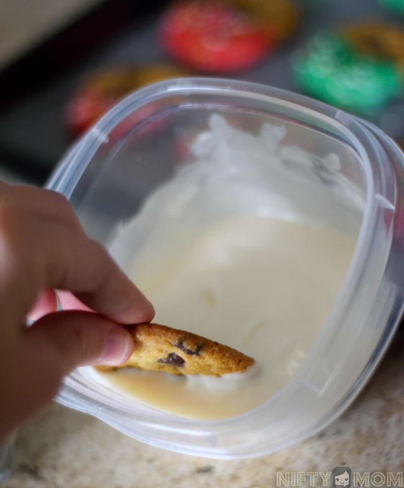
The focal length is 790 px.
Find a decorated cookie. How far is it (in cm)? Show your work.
Position in the image: (181, 353)
Edges: (96, 367), (253, 362)
Size in pixels = √((253 - 96)² + (367 - 362)²) = 157 px
Real size ≈ 5.8 cm
Depth = focal length · real size / size in pixels = 790 · 5.8 / 157 = 29.2 cm
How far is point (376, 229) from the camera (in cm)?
27.3
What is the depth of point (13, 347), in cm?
23.6
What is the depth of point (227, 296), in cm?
35.2
